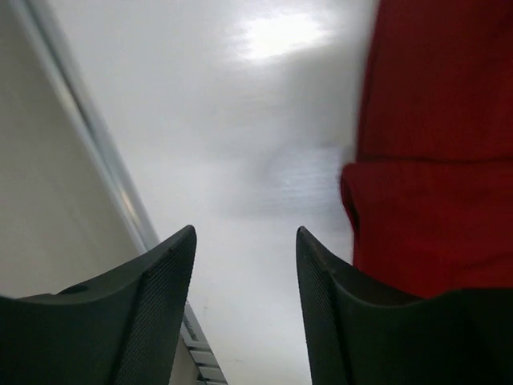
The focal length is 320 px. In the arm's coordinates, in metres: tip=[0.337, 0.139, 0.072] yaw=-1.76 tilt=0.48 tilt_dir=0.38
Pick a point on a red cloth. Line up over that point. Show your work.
Red cloth: at (428, 184)
Spot straight below the gripper: (273, 179)
Gap right in the picture ≈ 0.089 m
Gap up in the picture ≈ 0.009 m
Picture right, in the arm's axes = (cos(yaw), sin(yaw)) = (cos(-1.76), sin(-1.76)) = (-0.188, -0.982)
Picture up, in the arm's axes = (-sin(yaw), cos(yaw)) = (0.982, -0.188)
Move = gap right × picture right + gap up × picture up = 0.089 × (-0.188, -0.982) + 0.009 × (0.982, -0.188) = (-0.008, -0.089) m
New position = tip + move = (0.337, 0.139) + (-0.008, -0.089) = (0.329, 0.050) m
Length of the move = √((-0.008)² + (-0.089)²) = 0.089 m
Lined up before moving (within 0.02 m)? 0.089 ≥ 0.02, so no
